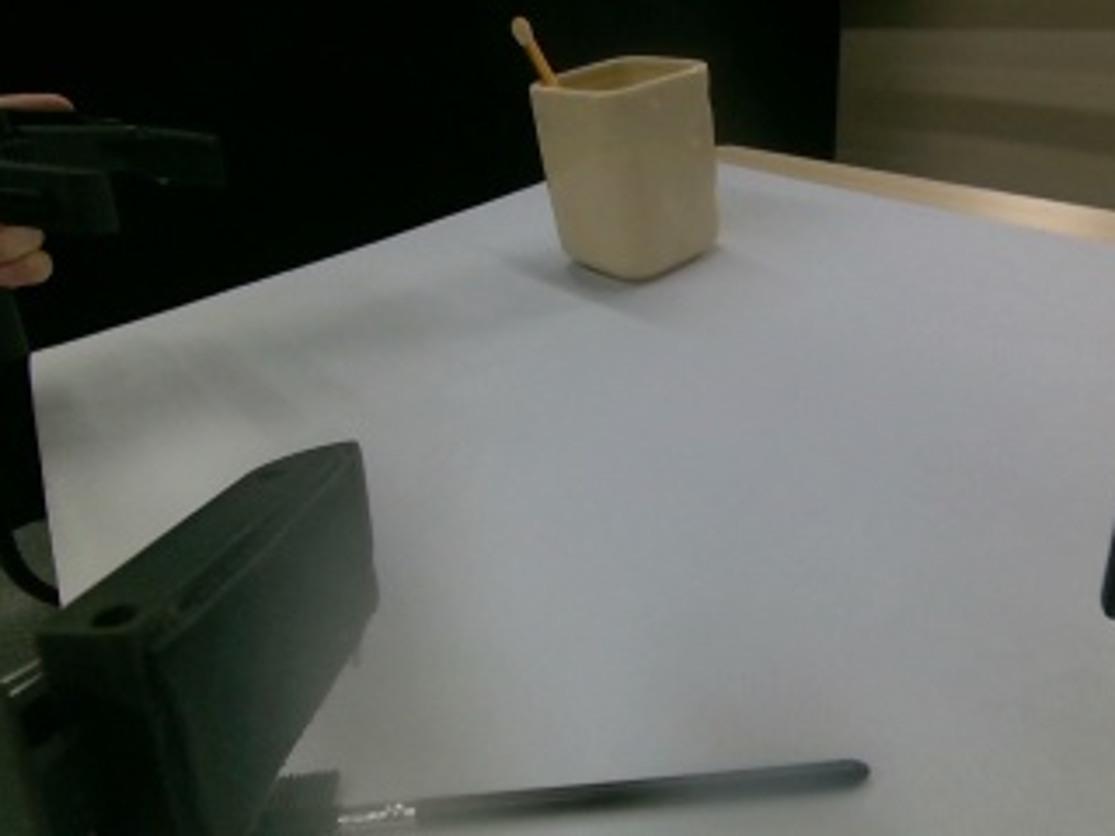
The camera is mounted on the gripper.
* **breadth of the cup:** 4 in
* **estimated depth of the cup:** 16 in
